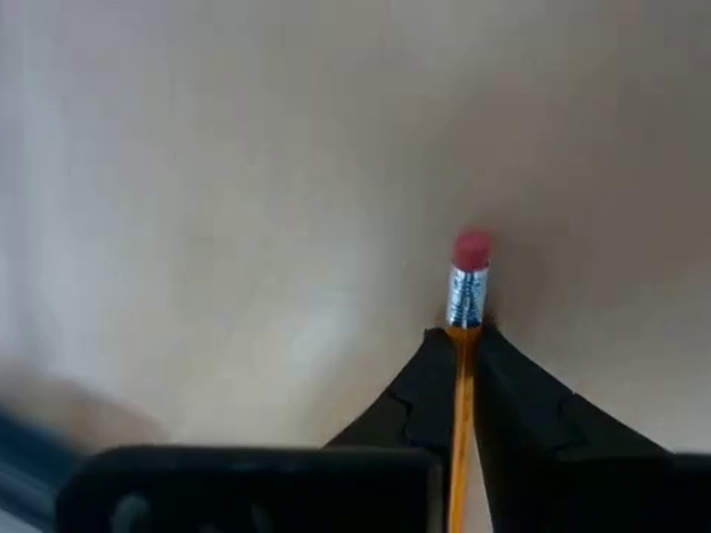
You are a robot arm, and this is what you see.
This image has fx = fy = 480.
How far from the camera would you say the point at (94, 437) is (inches)?
Answer:
9.0 in
Taking the point at (338, 304) as the reference, how far behind it is the point at (147, 265) in depth (inches)?
Answer:
0.8 in
Estimate how far from the lens the point at (541, 267) is. Give it in inches.
Answer:
3.7 in
Given 5.1 in, is the point at (698, 205) nearer the camera than that? Reply YES or NO.
Answer:
YES
Estimate the true distance between the point at (541, 267) and the point at (698, 205). Give it in inches.
Answer:
1.2 in
Tell me how far into the scene the point at (64, 332) sits, measured from the camera. Give it in inches.
Answer:
7.3 in
How far off is the point at (52, 246) from whoever took this picture (inches)?
Answer:
6.2 in
